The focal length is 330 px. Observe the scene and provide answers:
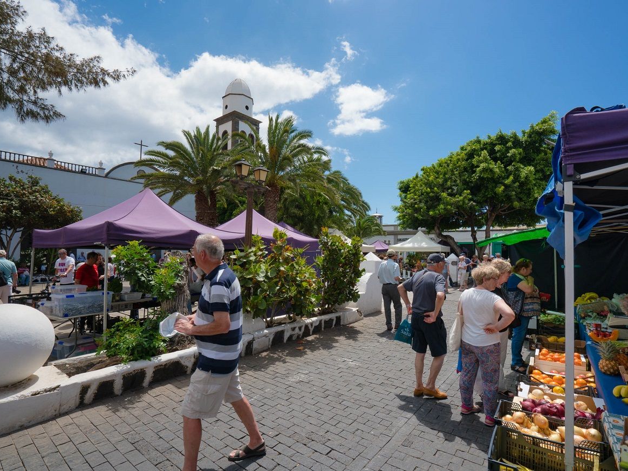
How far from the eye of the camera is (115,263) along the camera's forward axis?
5663 millimetres

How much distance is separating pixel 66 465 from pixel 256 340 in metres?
3.21

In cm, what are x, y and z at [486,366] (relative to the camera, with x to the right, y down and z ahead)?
(181, 137, 344)

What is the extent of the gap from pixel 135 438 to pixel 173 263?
9.82 ft

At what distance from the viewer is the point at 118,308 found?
22.8 ft

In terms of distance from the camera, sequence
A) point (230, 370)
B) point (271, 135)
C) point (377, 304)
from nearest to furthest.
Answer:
1. point (230, 370)
2. point (377, 304)
3. point (271, 135)

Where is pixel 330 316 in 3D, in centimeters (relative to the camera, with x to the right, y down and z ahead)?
(41, 192, 779)

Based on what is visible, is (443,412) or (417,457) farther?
(443,412)

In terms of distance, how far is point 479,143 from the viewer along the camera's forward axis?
22.3 meters

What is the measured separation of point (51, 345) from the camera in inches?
149

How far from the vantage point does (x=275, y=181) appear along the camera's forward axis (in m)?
16.0

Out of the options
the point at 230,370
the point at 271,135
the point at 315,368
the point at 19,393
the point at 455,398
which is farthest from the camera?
the point at 271,135

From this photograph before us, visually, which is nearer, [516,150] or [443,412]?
[443,412]

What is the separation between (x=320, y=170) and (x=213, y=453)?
603 inches

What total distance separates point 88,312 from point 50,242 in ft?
6.47

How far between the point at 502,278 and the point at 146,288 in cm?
528

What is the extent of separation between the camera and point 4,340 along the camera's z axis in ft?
11.0

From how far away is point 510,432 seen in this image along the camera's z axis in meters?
2.54

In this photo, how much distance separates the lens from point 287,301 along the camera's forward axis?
21.6ft

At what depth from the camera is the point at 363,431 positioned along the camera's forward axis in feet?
11.4

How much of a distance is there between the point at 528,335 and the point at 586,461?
16.3 ft

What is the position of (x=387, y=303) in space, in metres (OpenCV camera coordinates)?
(1.74, 1.61, 7.82)

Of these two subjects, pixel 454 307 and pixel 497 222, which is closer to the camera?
pixel 454 307
